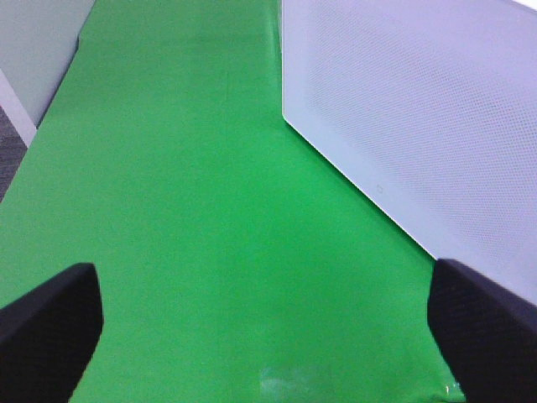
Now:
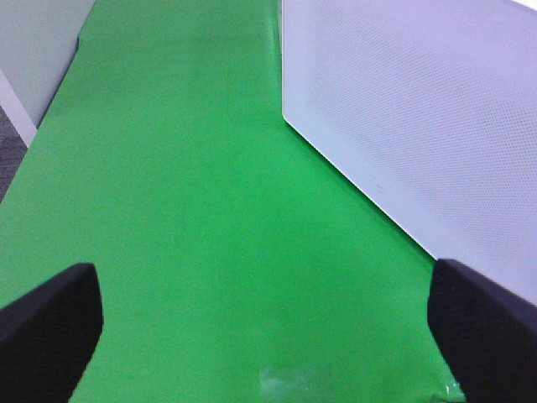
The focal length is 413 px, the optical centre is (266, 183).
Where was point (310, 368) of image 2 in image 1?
[310, 368]
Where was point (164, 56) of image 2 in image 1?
[163, 56]
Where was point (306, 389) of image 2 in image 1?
[306, 389]
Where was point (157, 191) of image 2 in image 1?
[156, 191]
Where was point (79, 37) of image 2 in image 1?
[79, 37]
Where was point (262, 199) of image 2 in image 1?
[261, 199]
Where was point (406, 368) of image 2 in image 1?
[406, 368]
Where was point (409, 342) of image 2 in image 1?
[409, 343]
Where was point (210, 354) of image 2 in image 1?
[209, 354]
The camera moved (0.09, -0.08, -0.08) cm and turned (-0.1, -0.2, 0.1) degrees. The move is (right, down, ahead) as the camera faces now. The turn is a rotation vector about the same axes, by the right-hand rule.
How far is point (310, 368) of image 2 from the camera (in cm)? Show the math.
Same point in image 1: (310, 368)
Lens distortion: small
Without the rotation = (310, 368) rotated by (0.1, 0.2, -0.1) degrees = (312, 367)
Parallax in x = 312 - 310 = 2 px, too small to triangulate
Depth ≈ 34.5 cm
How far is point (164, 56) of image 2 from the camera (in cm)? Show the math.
Same point in image 1: (163, 56)
Lens distortion: small
Without the rotation = (163, 56) rotated by (0.1, 0.2, -0.1) degrees = (164, 55)
Parallax in y = 55 - 56 = -1 px, too small to triangulate
Depth ≈ 70.5 cm
